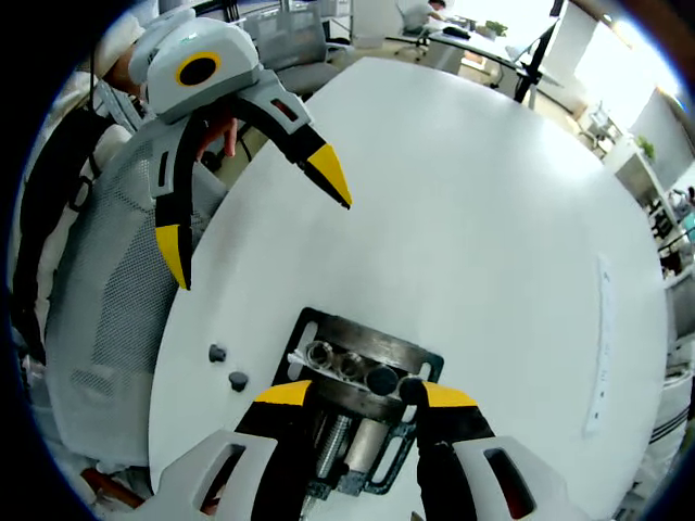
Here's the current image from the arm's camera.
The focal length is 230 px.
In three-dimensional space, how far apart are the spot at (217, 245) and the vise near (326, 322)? 17.2 cm
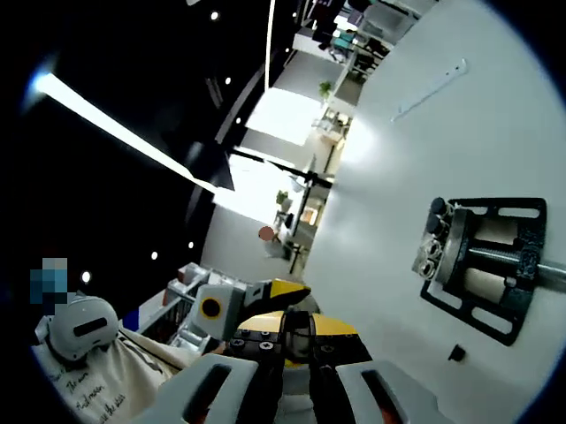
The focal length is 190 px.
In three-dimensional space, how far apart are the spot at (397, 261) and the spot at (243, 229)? 457.3 cm
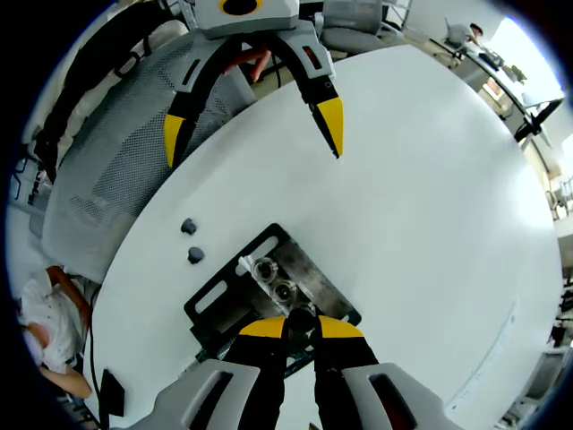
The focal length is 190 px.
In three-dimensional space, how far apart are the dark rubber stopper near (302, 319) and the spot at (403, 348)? 15.5 cm
